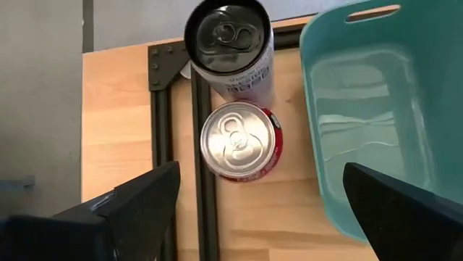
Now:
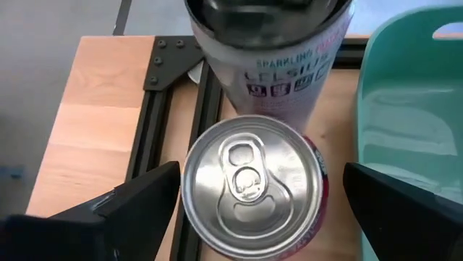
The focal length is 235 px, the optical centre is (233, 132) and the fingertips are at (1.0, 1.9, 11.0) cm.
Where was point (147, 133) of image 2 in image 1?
[161, 123]
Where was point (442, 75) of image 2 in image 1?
[365, 42]
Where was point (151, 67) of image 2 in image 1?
[151, 72]
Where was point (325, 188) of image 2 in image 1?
[279, 135]
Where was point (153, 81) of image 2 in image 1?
[155, 83]
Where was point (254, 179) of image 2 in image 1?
[240, 137]
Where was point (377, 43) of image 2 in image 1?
[308, 34]
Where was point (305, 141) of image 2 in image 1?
[264, 112]
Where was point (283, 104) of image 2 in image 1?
[250, 92]
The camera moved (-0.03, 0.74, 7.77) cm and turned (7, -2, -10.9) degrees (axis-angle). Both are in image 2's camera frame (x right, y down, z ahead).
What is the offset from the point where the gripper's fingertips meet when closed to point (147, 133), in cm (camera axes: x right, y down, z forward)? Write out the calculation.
Same point in image 1: (161, 123)
Lens distortion: small
Without the rotation = (161, 123) rotated by (-7, 2, 10.9) degrees = (170, 139)
Shift in x = 170 − 147 = 23 px
Pixels from centre = 170 − 233 = -63 px
Depth = (focal length × move right − pixels from centre × move ahead) ÷ shift = (235 × (-0.03) − (-63) × 7.77) ÷ 23 = (-7.05 − (-489.51)) ÷ 23 = 482.46 ÷ 23 = 21.0 cm
Right of the camera = (x − centre x) × depth ÷ focal length = (147 − 233) × 21.0 ÷ 235 = -7.7 cm
Down from the camera = (y − centre y) × depth ÷ focal length = (133 − 132) × 21.0 ÷ 235 = 0.1 cm
Offset = (right, down, depth) − fingertips = (-7.7, 0.1, 21.0) − (1.0, 1.9, 11.0) = (-8.7, -1.8, 10.0) cm
If I closed now, would that point be between the fingertips? no
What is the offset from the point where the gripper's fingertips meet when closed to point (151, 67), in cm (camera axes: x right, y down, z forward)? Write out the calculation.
Same point in image 1: (151, 72)
Lens distortion: small
Without the rotation = (151, 72) rotated by (-7, 2, 10.9) degrees = (172, 89)
Shift in y = 89 − 67 = 22 px
Pixels from centre = 89 − 132 = -43 px
Depth = (focal length × move down − pixels from centre × move ahead) ÷ shift = (235 × 0.74 − (-43) × 7.77) ÷ 22 = (173.9 − (-334.11)) ÷ 22 = 508.01 ÷ 22 = 23.1 cm
Right of the camera = (x − centre x) × depth ÷ focal length = (151 − 233) × 23.1 ÷ 235 = -8.1 cm
Down from the camera = (y − centre y) × depth ÷ focal length = (67 − 132) × 23.1 ÷ 235 = -6.4 cm
Offset = (right, down, depth) − fingertips = (-8.1, -6.4, 23.1) − (1.0, 1.9, 11.0) = (-9.1, -8.3, 12.1) cm
If I closed now, would that point be between the fingertips? no
